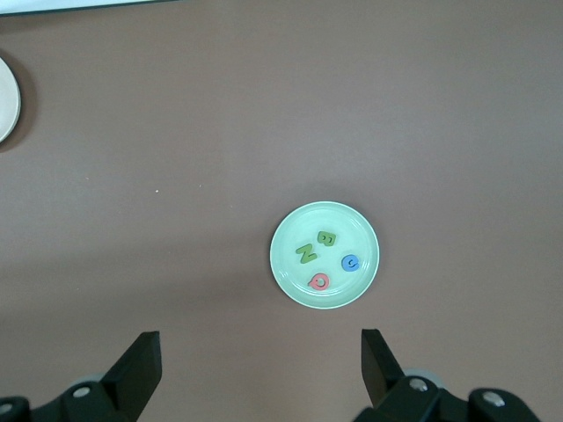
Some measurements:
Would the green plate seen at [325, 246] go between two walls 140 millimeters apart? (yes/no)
No.
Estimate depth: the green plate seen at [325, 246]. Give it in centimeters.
~63.8 centimeters.
